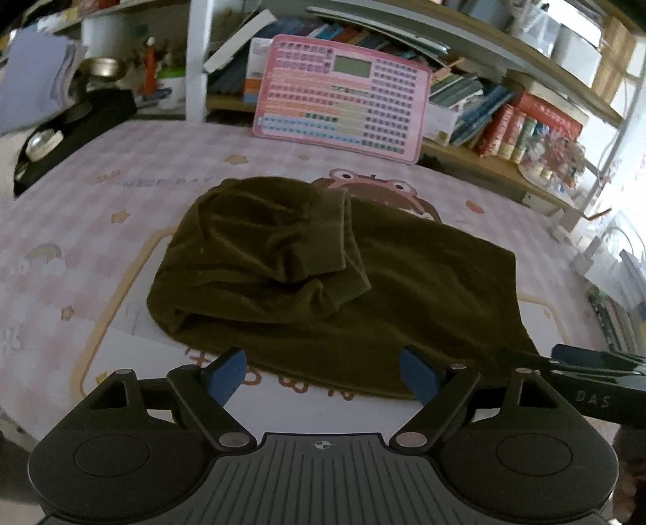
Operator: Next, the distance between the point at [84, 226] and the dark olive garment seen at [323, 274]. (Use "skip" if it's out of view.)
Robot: Taking depth into account, the point at [84, 226] and the dark olive garment seen at [323, 274] are 297 millimetres apart.
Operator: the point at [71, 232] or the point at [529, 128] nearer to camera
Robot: The point at [71, 232] and the point at [529, 128] differ in depth, and the closer of them is the point at [71, 232].
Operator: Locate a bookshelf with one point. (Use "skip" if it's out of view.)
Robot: [504, 121]
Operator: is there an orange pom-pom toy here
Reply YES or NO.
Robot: NO
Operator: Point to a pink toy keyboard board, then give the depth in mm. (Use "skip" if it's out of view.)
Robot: [343, 105], 489 millimetres
